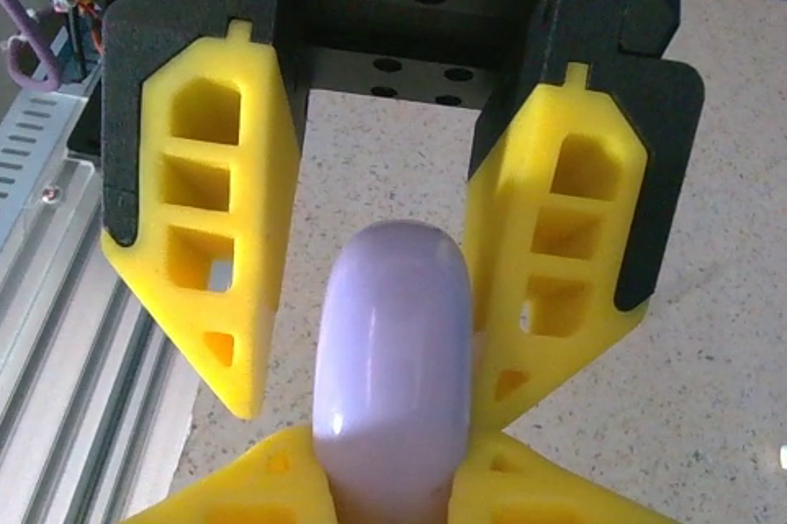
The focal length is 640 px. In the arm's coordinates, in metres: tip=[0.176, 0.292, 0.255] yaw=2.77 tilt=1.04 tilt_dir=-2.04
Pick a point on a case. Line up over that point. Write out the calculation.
Case: at (391, 392)
Spot straight below the gripper: (394, 470)
Gap right in the picture ≈ -0.005 m
Gap up in the picture ≈ 0.004 m
Picture right, in the arm's axes = (cos(yaw), sin(yaw)) = (cos(2.77), sin(2.77)) = (-0.932, 0.363)
Picture up, in the arm's axes = (-sin(yaw), cos(yaw)) = (-0.363, -0.932)
Move = gap right × picture right + gap up × picture up = -0.005 × (-0.932, 0.363) + 0.004 × (-0.363, -0.932) = (0.003, -0.006) m
New position = tip + move = (0.176, 0.292) + (0.003, -0.006) = (0.179, 0.286) m
Distance to move = √(0.003² + (-0.006)²) = 0.007 m
Lined up before the move (within 0.02 m)? 0.007 < 0.02, so yes
